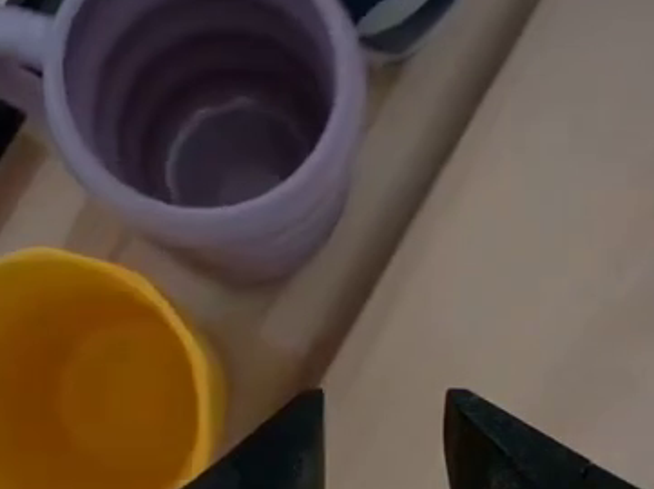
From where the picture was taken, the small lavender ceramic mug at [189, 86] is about 191 mm away.
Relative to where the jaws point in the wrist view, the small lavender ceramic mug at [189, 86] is 62 mm up.
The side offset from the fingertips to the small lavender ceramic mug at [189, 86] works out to 60 mm to the left.
